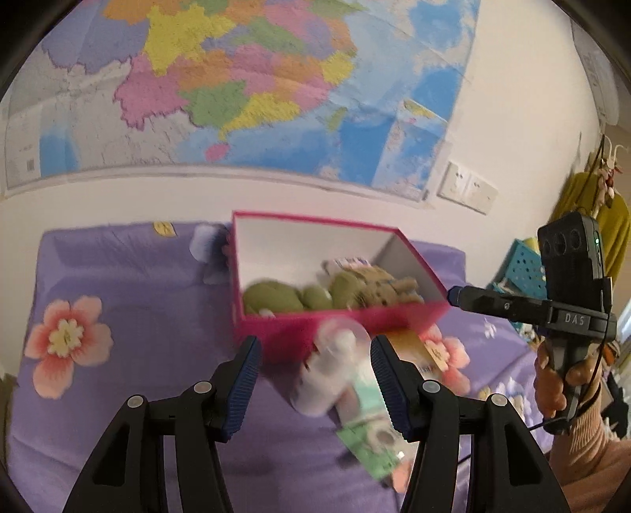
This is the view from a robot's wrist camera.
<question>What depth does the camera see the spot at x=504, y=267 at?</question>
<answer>801 mm or so.</answer>
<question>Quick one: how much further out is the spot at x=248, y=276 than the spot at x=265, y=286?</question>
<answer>My estimate is 121 mm.</answer>
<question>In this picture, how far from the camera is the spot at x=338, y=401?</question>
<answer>231 mm from the camera.</answer>
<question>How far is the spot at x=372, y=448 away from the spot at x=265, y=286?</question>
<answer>Close to 196 mm.</answer>
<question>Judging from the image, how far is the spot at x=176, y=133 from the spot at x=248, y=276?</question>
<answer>Looks like 247 mm.</answer>
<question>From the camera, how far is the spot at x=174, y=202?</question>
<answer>The depth is 325 mm.</answer>
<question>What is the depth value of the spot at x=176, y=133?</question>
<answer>Somewhere near 259 mm.</answer>
